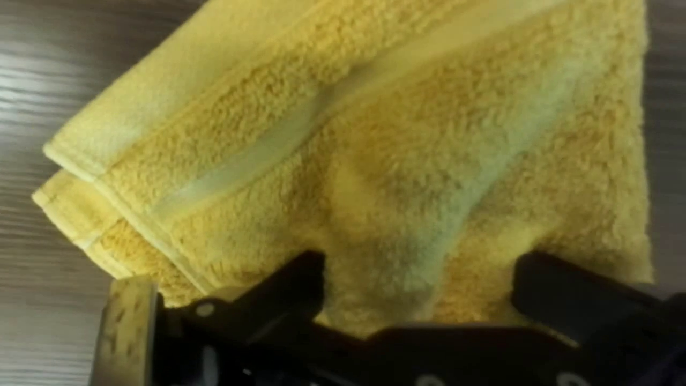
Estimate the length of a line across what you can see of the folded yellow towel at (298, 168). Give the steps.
True size ≈ 17.6 cm
Endpoints: (61, 168), (644, 168)
Size in the image = 644 − 61 = 583 px
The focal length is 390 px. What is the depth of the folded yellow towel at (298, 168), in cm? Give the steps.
Depth = focal length × true size ÷ size in the image = 390 × 17.6 ÷ 583 = 11.8 cm
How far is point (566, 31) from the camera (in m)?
0.103
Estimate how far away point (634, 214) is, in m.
0.117
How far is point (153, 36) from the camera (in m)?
0.113
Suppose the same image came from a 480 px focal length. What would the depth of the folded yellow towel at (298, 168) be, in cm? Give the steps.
Depth = focal length × true size ÷ size in the image = 480 × 17.6 ÷ 583 = 14.5 cm
